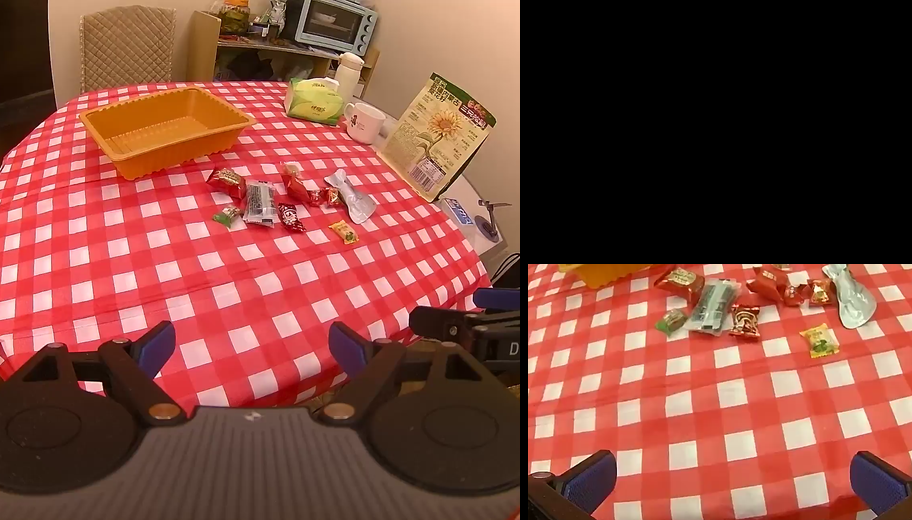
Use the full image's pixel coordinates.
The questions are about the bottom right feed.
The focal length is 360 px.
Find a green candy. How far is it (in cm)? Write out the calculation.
Location: (671, 320)
Endpoints: (662, 331), (682, 310)
Apparent span = √((682 - 662)² + (331 - 310)²) = 29 px
Actual span ≈ 3.6 cm
Depth = focal length × actual span / apparent span = 360 × 3.6 / 29 = 44.7 cm
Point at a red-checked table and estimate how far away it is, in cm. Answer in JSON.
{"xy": [735, 401], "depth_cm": 35.2}
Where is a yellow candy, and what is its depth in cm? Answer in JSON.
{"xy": [819, 339], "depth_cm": 37.3}
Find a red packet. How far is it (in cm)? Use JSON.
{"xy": [680, 282], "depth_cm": 44.4}
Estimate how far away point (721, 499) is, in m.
0.30
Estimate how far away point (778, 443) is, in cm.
32.0
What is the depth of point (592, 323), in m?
0.47
